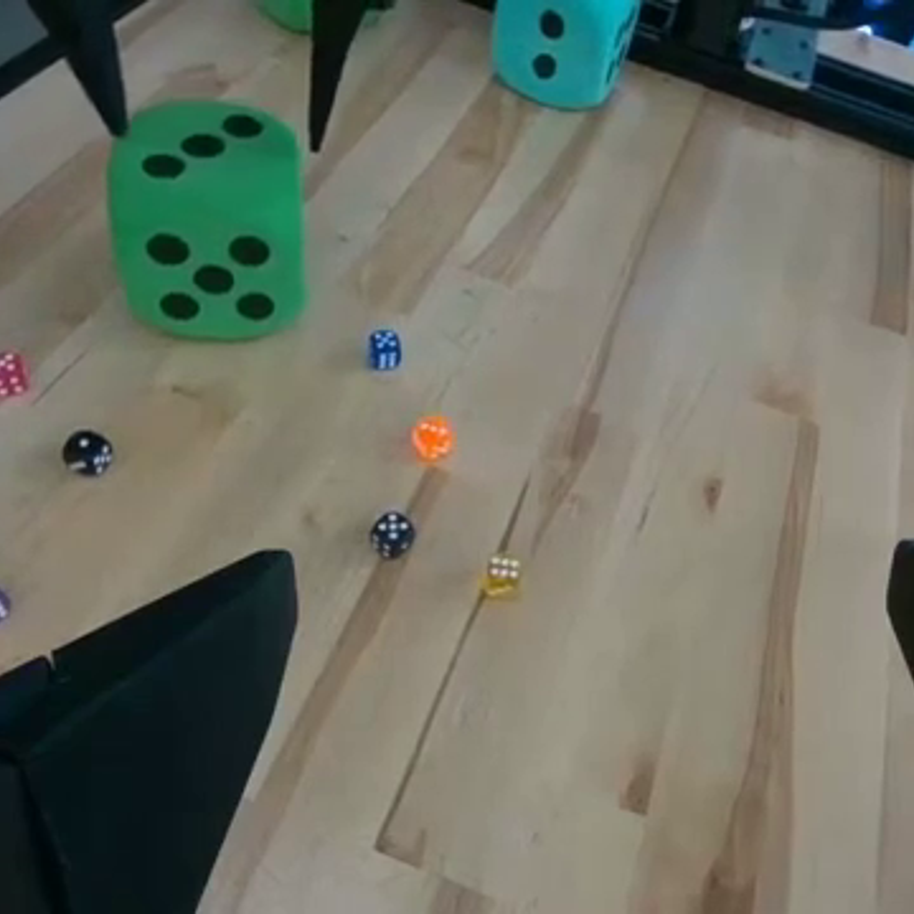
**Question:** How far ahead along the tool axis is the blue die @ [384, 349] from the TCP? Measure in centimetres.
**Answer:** 29.0

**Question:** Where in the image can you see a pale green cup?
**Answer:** Not visible.

